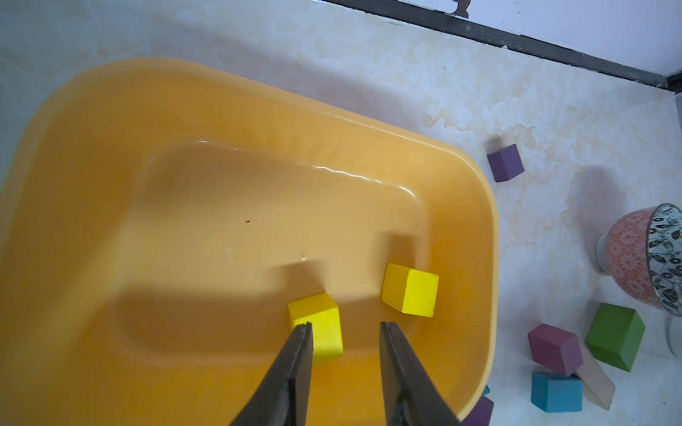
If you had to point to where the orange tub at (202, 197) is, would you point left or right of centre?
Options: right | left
left
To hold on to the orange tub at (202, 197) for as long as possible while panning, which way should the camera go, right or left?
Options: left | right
left
